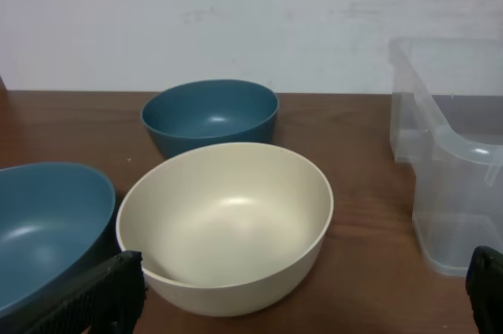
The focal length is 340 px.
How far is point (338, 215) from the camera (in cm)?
34.3
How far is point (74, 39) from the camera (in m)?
0.564
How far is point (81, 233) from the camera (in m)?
0.319
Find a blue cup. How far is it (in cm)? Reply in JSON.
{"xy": [216, 111], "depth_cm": 48.2}
